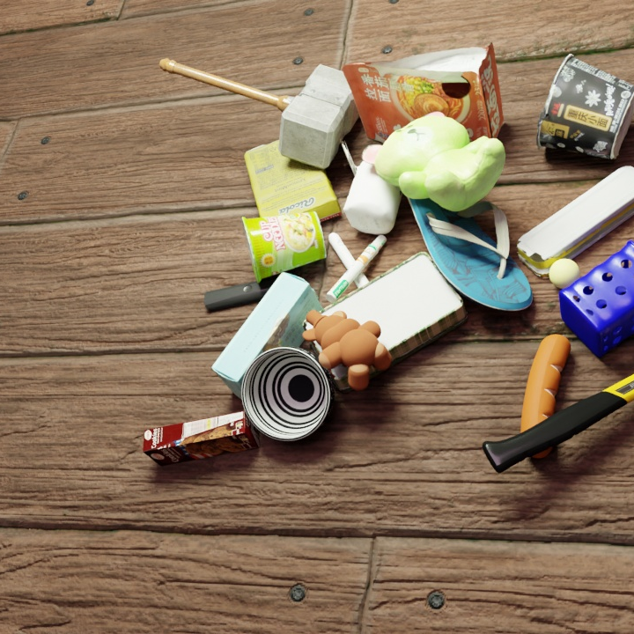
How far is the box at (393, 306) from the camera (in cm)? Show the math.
Opposite edges: (328, 372), (459, 295)
True size across the line of sight ≈ 20.7 cm
Size in pixels = sqrt((459 - 328)^2 + (372 - 295)^2) = 152 px
Focal length ≈ 810 px
Depth = focal length * true size / size in pixels = 810 * 20.7 / 152 = 110.3 cm
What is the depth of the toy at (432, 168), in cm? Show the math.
Opposite edges: (386, 138), (493, 186)
True size across the line of sight ≈ 16.2 cm
Size in pixels = sqrt((493 - 386)^2 + (186 - 138)^2) = 117 px
Depth = focal length * true size / size in pixels = 810 * 16.2 / 117 = 112.2 cm
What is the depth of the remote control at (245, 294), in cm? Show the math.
Opposite edges: (203, 296), (276, 279)
True size across the line of sight ≈ 11.1 cm
Size in pixels = sqrt((276 - 203)^2 + (296 - 279)^2) = 75 px
Depth = focal length * true size / size in pixels = 810 * 11.1 / 75 = 119.9 cm
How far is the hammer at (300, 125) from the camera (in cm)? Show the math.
Opposite edges: (166, 58), (323, 168)
True size across the line of sight ≈ 30.3 cm
Size in pixels = sqrt((323 - 166)^2 + (168 - 58)^2) = 192 px
Depth = focal length * true size / size in pixels = 810 * 30.3 / 192 = 127.8 cm
